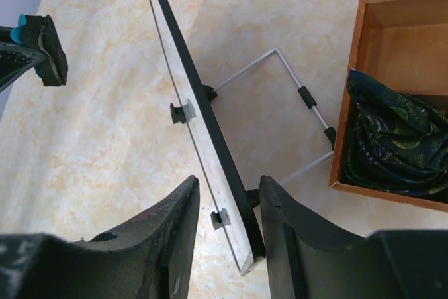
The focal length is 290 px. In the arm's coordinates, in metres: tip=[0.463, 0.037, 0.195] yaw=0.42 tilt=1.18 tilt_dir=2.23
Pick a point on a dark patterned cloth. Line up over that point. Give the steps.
Dark patterned cloth: at (412, 151)
Going straight down, the gripper lands at: (317, 198)
Error right in the picture ~ 0.088 m
Error up in the picture ~ 0.028 m
Picture right, in the arm's axes = (cos(yaw), sin(yaw)) = (cos(0.42), sin(0.42)) = (0.913, 0.408)
Picture up, in the arm's axes = (-sin(yaw), cos(yaw)) = (-0.408, 0.913)
Move = error right * picture right + error up * picture up = 0.088 * (0.913, 0.408) + 0.028 * (-0.408, 0.913) = (0.069, 0.061) m
Goal = tip + move = (0.463, 0.037) + (0.069, 0.061) = (0.532, 0.098) m
Length of the move = sqrt(0.069**2 + 0.061**2) = 0.092 m
Lined up before the move (within 0.02 m)? 0.092 >= 0.02, so no
